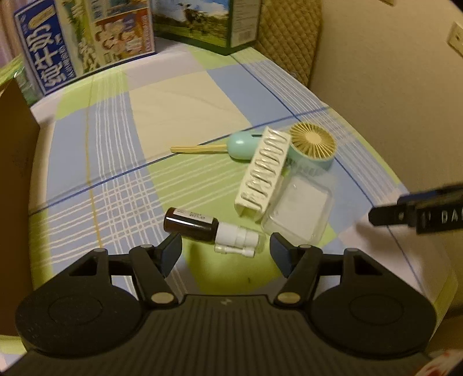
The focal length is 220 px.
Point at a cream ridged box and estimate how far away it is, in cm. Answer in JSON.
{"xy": [262, 173], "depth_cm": 18.4}
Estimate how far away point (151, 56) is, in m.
0.375
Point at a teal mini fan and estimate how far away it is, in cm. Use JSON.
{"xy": [312, 144], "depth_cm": 22.2}
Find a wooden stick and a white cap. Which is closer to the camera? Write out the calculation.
Wooden stick: at (208, 147), depth ≈ 24.2 cm
White cap: at (232, 235), depth ≈ 17.7 cm
Comparison: 17.7 < 24.2
Closer to the camera: white cap
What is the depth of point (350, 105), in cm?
70.8
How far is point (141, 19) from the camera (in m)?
0.298
